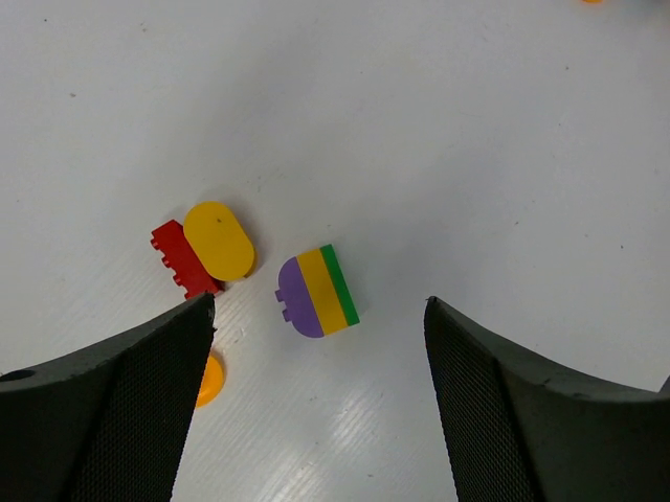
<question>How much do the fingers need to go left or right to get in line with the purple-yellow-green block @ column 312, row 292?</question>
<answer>Left: 1.1 centimeters</answer>
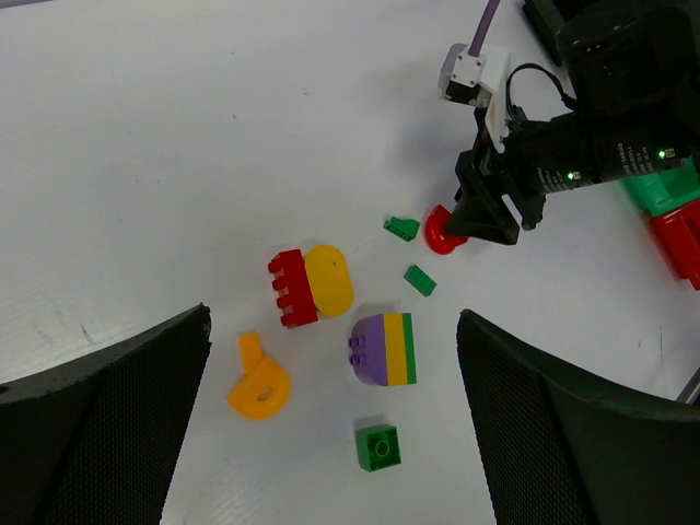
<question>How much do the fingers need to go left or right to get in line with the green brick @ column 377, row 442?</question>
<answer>Right: 3.1 centimeters</answer>
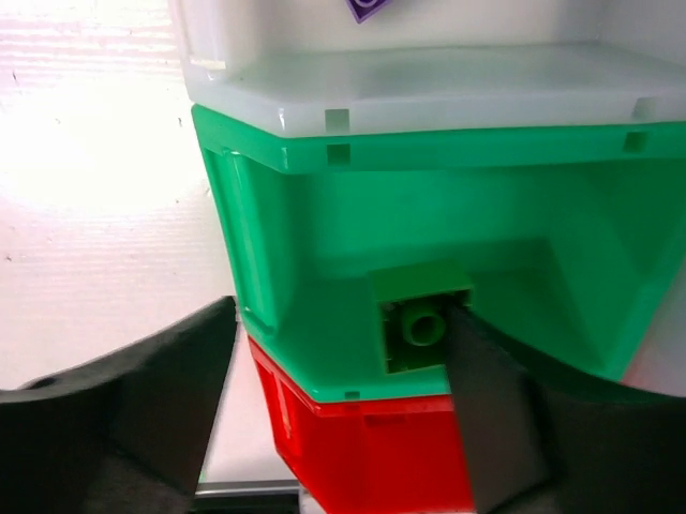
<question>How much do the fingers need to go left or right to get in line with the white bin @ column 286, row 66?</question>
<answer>Left: 1.9 centimeters</answer>
